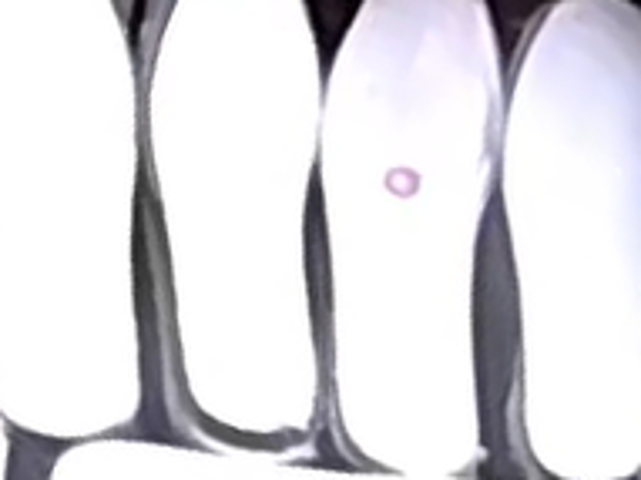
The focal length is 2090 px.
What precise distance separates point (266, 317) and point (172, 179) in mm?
71

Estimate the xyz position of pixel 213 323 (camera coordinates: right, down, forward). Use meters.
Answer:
(-0.042, 0.033, 0.814)

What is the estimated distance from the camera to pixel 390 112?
2.889ft

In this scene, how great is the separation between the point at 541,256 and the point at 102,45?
0.200 m

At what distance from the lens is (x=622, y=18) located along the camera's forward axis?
2.960 feet

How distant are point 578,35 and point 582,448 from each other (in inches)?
7.51

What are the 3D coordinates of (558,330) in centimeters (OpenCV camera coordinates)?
(9.3, 3.5, 83.7)

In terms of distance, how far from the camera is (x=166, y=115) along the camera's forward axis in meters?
0.861

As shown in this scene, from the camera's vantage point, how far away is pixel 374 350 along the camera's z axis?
2.704 feet

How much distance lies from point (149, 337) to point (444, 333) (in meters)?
0.119

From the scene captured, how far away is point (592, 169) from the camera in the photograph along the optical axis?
0.875 m

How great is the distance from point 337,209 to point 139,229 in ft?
0.271

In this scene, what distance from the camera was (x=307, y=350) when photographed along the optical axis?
816 mm

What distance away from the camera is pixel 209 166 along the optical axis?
85.5cm

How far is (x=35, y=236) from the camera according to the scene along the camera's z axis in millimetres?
815

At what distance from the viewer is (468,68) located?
894mm

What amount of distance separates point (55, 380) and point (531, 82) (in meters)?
0.248

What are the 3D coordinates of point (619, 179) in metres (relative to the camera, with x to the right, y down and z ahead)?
(0.121, -0.025, 0.872)
